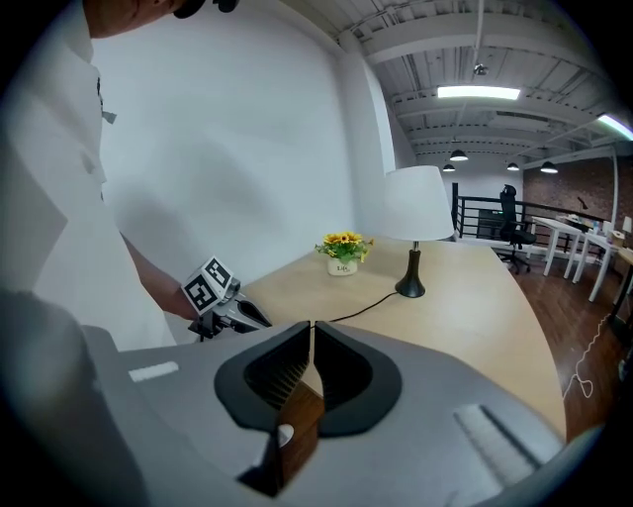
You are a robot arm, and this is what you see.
Less than 15 centimeters from the camera: is that where the lamp at (415, 208) is? Write 1 for yes and 0 for no. 0
Which is the far one, the spot at (259, 254) or the spot at (319, 217)? spot at (319, 217)
What's the spatial distance between the lamp at (415, 208) and the spot at (270, 312), in cm? 48.7
Tell me the distance from the viewpoint to the spot at (200, 294). Measure in cm. 21.3
